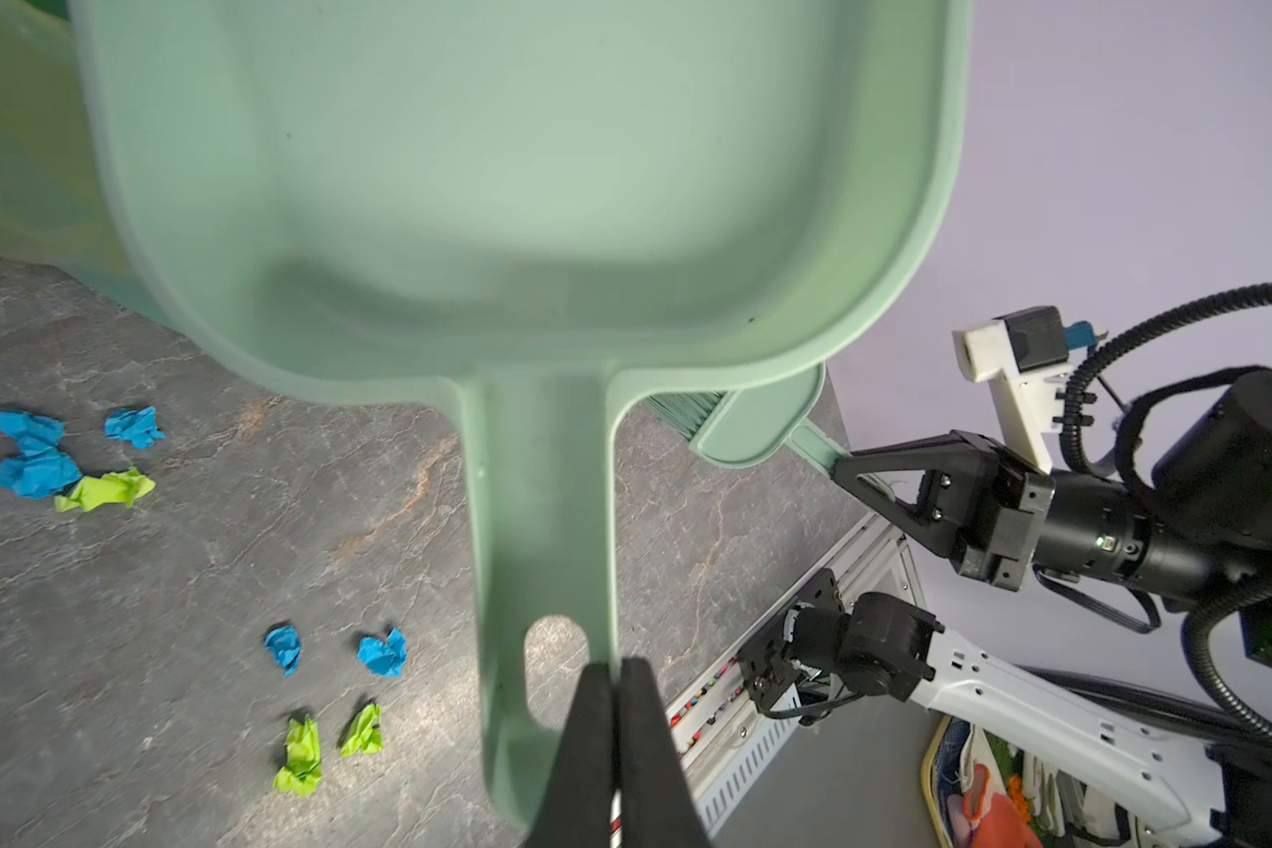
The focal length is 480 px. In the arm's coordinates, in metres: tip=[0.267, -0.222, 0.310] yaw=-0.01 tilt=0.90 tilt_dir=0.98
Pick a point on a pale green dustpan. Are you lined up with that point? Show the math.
Pale green dustpan: at (505, 180)
Where the gripper would land if lowered vertically: (350, 592)
Error right in the image ≈ -0.026 m (measured in the arm's xy plane; from this camera angle, the point appears right of the landing spot)
Error up in the image ≈ 0.095 m
Image right, in the arm's axes = (cos(yaw), sin(yaw)) = (cos(-0.01), sin(-0.01)) = (1.000, -0.010)
Image up, in the arm's axes = (-sin(yaw), cos(yaw)) = (0.010, 1.000)
Move = error right × image right + error up × image up = -0.026 × (1.000, -0.010) + 0.095 × (0.010, 1.000) = (-0.025, 0.095) m
Target = tip + move = (0.267, -0.222) + (-0.025, 0.095) = (0.242, -0.127) m
Distance to move = √((-0.025)² + 0.095²) = 0.098 m
Lined up (within 0.02 m)? 0.098 ≥ 0.02, so no
